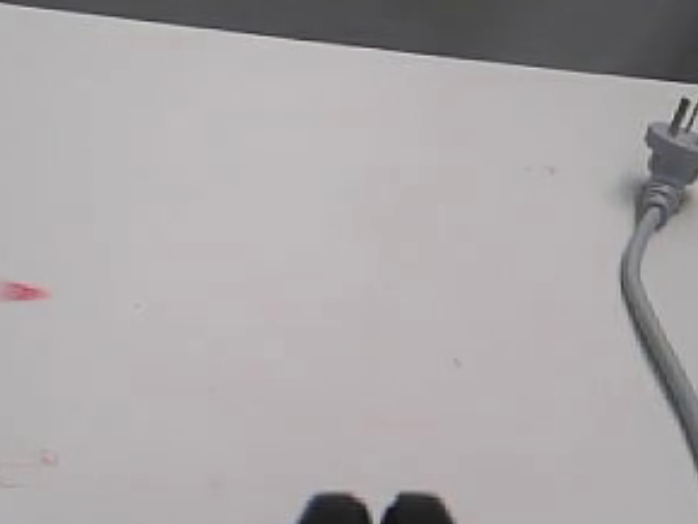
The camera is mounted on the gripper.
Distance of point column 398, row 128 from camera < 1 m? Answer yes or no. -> yes
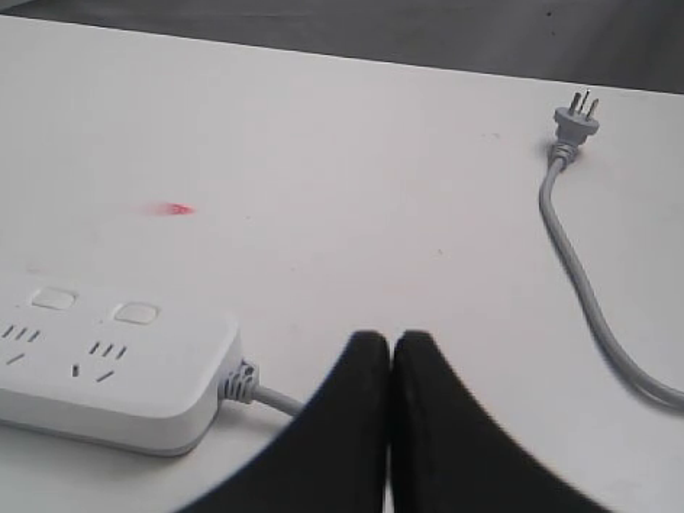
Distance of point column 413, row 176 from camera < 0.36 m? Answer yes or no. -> no
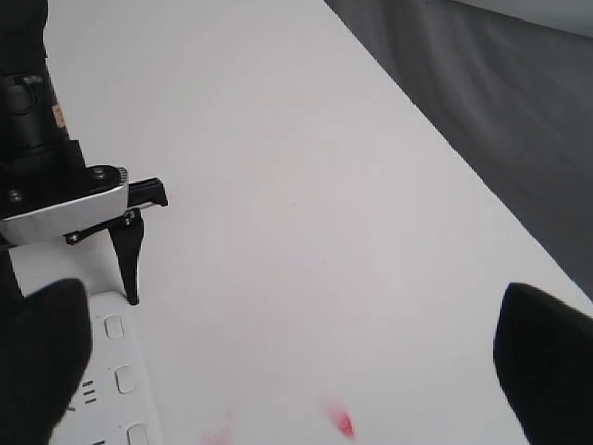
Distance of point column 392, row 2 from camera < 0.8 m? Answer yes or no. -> no
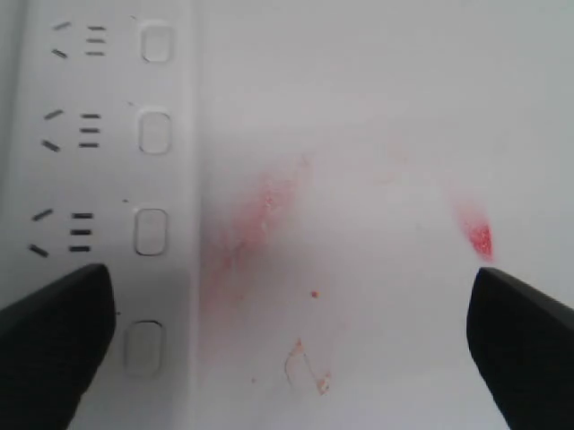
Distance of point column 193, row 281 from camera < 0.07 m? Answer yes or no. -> no
